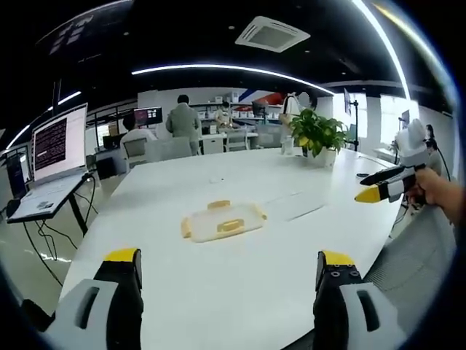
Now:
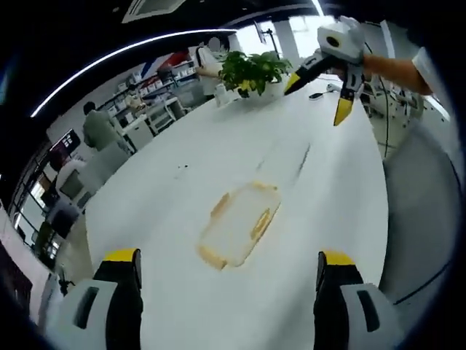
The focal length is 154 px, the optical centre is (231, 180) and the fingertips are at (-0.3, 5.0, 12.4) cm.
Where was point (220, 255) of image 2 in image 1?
[191, 229]
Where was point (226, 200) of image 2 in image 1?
[224, 204]
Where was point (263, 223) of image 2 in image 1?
[232, 227]
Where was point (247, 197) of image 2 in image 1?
[240, 212]
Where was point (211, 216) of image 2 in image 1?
[208, 208]
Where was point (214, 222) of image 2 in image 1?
[208, 213]
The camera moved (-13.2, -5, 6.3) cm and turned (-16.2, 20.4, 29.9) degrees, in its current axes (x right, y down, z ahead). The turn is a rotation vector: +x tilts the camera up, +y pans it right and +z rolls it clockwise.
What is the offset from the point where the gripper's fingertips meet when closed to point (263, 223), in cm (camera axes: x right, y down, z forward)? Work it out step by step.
In image 1: (232, 227)
Lens distortion: small
Without the rotation = (232, 227) rotated by (16.2, -20.4, -29.9) degrees = (191, 192)
Disparity in x = 191 − 263 = -72 px
Pixels from centre = 191 − 231 = -40 px
Depth = (focal length × move right − pixels from centre × move ahead) / disparity = (154 × (-13.2) − (-40) × 6.3) / (-72) = (-2032.8 − (-252)) / (-72) = -1780.8 / (-72) = 24.7 cm
Right of the camera ≈ 5.3 cm
Down from the camera ≈ 7.2 cm
From the fingertips = (right, down, depth) − fingertips = (5.3, 7.2, 24.7) − (-0.3, 5.0, 12.4) = (5.6, 2.2, 12.3) cm
Between the fingers? no
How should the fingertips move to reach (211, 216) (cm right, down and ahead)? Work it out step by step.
In image 1: (208, 208)
Lens distortion: small
Without the rotation = (208, 208) rotated by (16.2, -20.4, -29.9) degrees = (158, 190)
Disparity in x = 158 − 211 = -53 px
Pixels from centre = 158 − 231 = -73 px
Depth = (focal length × move right − pixels from centre × move ahead) / disparity = (154 × (-13.2) − (-73) × 6.3) / (-53) = (-2032.8 − (-459.9)) / (-53) = -1572.9 / (-53) = 29.7 cm
Right of the camera ≈ -3.9 cm
Down from the camera ≈ 7.1 cm
From the fingertips = (right, down, depth) − fingertips = (-3.9, 7.1, 29.7) − (-0.3, 5.0, 12.4) = (-3.6, 2.1, 17.3) cm
Between the fingers? no
